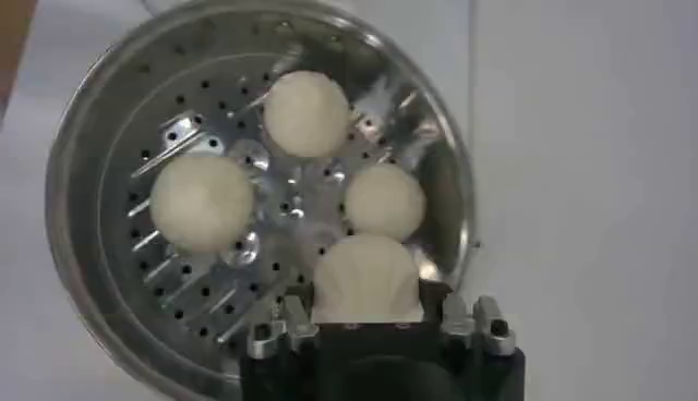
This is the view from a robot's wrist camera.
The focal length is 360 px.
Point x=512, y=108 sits 52.6 cm from the camera.
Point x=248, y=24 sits 27.0 cm from the camera.
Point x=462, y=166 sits 29.9 cm from the camera.
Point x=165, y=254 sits 27.4 cm from the camera.
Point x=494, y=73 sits 56.5 cm from the camera.
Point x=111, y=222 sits 26.0 cm from the camera.
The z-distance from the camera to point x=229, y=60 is 31.1 cm.
